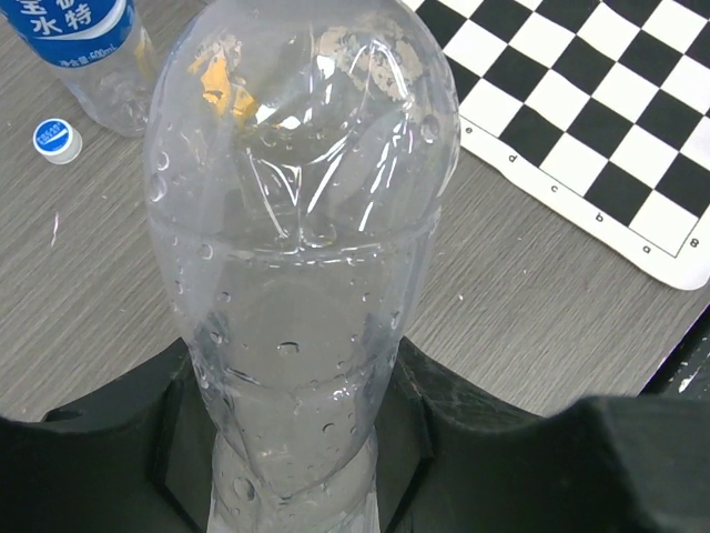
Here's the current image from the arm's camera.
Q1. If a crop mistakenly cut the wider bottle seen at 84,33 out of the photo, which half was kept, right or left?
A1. right

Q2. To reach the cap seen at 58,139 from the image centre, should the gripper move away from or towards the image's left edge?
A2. towards

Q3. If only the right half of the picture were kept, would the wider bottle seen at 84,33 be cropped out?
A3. yes

